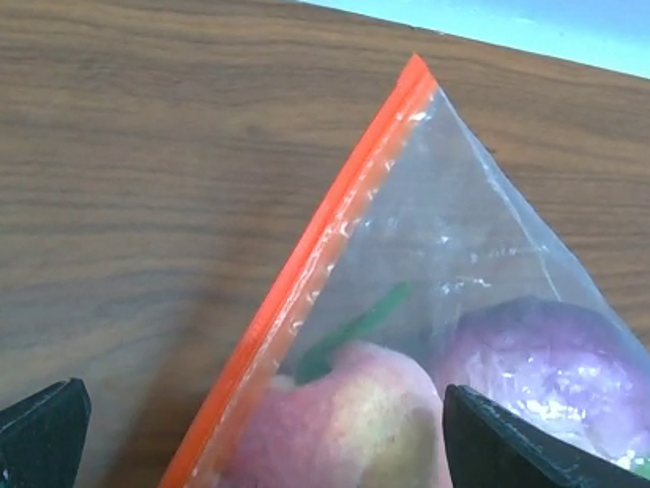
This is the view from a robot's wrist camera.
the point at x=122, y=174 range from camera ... 21.1 cm
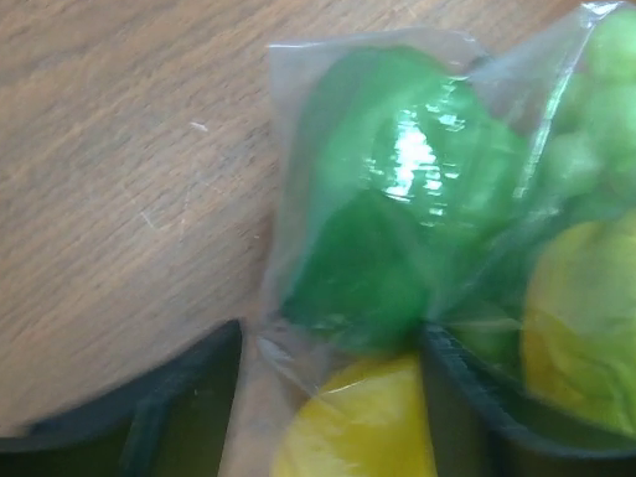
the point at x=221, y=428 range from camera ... 12.3 cm
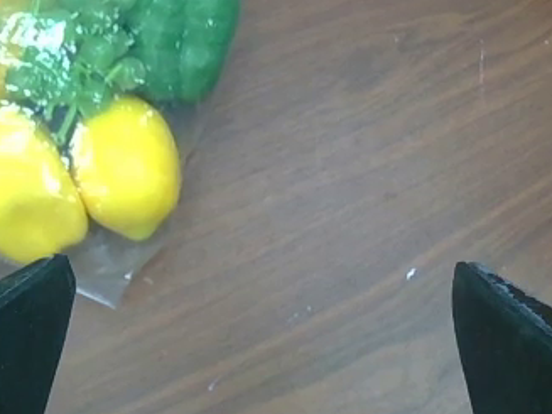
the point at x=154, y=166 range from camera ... 37.5 cm
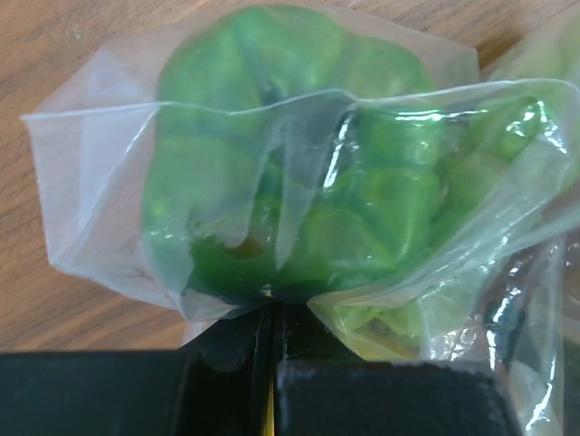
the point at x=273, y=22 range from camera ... 13.5 cm
